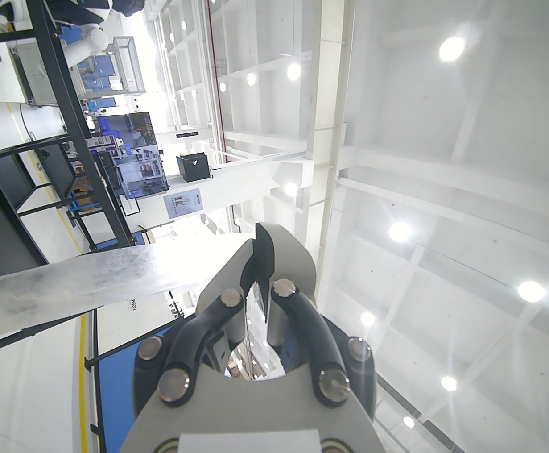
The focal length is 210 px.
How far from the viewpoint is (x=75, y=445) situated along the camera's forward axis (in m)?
1.436

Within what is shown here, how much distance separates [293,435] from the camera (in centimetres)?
4.7

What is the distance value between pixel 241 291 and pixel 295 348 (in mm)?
30

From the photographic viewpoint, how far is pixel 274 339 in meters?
0.088

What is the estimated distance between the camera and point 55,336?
182.7cm

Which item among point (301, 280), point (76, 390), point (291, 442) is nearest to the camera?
point (291, 442)

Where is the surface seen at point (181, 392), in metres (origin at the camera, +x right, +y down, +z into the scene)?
(-0.024, 0.043, 0.052)

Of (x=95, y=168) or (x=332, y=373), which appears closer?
(x=332, y=373)

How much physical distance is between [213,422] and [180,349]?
22 mm

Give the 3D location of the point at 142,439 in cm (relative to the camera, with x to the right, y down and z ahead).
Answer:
(-3.1, 5.1, 4.6)

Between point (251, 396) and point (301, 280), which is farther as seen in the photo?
point (301, 280)

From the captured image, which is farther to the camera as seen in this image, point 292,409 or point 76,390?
point 76,390

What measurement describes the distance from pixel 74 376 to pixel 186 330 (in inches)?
118.22

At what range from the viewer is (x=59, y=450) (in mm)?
1249

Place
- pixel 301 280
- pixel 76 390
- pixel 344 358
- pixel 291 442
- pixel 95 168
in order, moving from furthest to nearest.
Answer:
1. pixel 76 390
2. pixel 95 168
3. pixel 301 280
4. pixel 344 358
5. pixel 291 442

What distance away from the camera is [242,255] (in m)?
0.109

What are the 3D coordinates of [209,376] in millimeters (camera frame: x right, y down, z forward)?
(-18, 43, 59)

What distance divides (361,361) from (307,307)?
23 millimetres

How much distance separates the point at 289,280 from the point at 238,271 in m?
0.024

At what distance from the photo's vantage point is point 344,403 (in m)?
0.055

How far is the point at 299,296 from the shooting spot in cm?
8.4

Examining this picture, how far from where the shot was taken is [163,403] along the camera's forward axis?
5.2 cm
